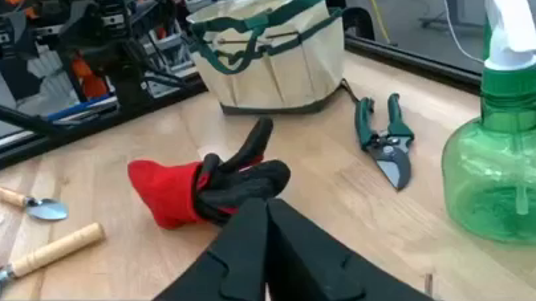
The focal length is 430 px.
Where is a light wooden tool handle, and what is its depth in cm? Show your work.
Location: (89, 234)
Opposite edges: (12, 271), (102, 228)
Span in the image = √((102 − 12)² + (271 − 228)²) = 100 px
Real span ≈ 9.4 cm
Depth = focal length × real span / span in the image = 430 × 9.4 / 100 = 40.4 cm
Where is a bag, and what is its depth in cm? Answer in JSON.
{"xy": [268, 33], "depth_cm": 49.9}
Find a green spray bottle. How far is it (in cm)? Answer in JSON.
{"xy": [516, 157], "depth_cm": 26.6}
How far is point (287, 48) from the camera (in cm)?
50.0
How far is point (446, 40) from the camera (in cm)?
295.9
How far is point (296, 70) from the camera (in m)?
0.516
